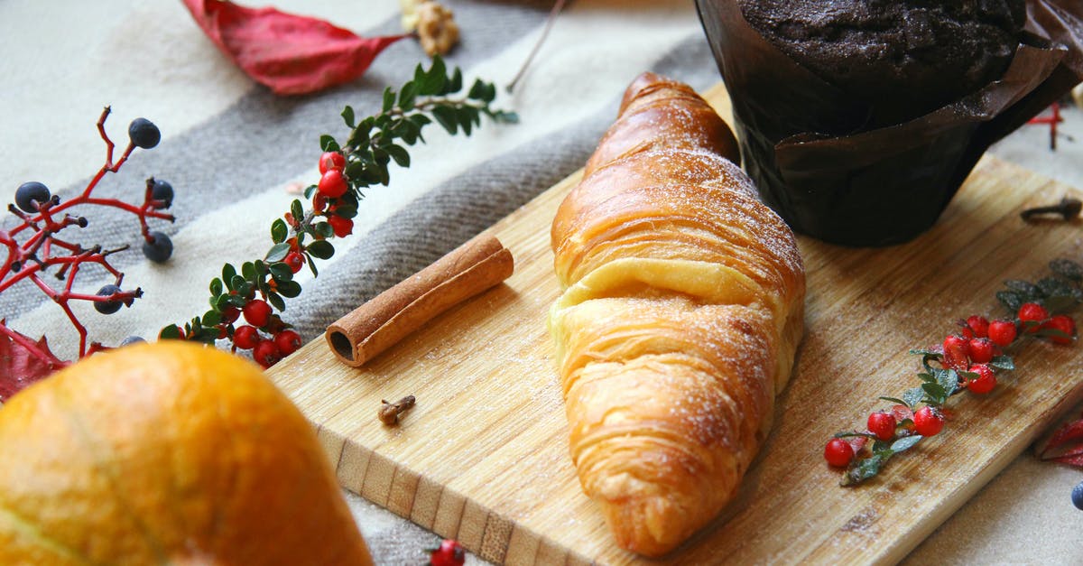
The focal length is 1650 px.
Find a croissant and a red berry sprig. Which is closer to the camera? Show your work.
Croissant: pixel (670, 318), depth ≈ 44.3 cm
Red berry sprig: pixel (331, 209), depth ≈ 49.6 cm
Comparison: 44.3 < 49.6
Closer: croissant
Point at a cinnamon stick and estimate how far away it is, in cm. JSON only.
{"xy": [419, 298], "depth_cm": 49.1}
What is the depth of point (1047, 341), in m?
0.49
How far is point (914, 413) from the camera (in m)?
0.46
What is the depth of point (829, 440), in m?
0.46
